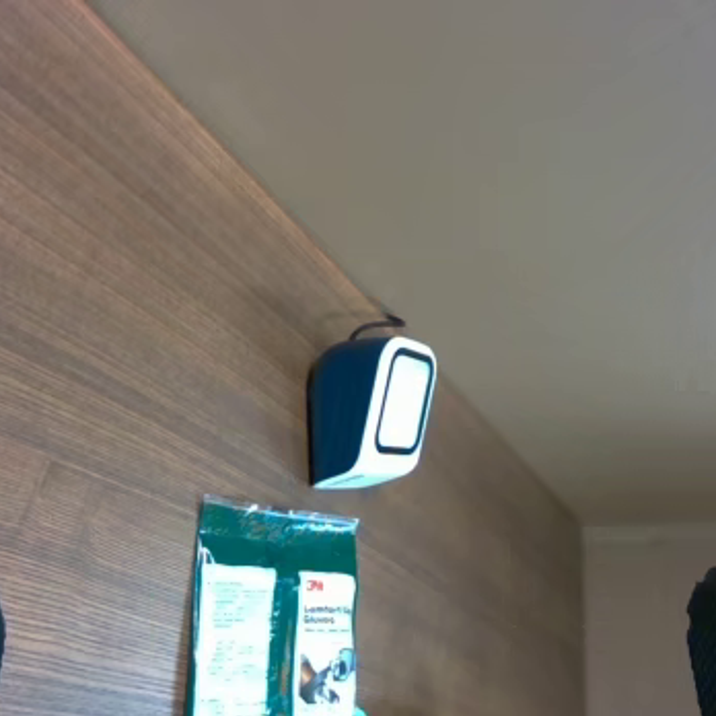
The TCP, moving up or down in the tool frame to center on the green packet, needs to go 29.1 cm down.
For the fingers to line up with the green packet, the hand should shift 4.9 cm to the left.
To center on the white barcode scanner, the arm must translate right.
The forward offset of the green packet from the gripper's fingertips along the gripper's axis is 23.1 cm.
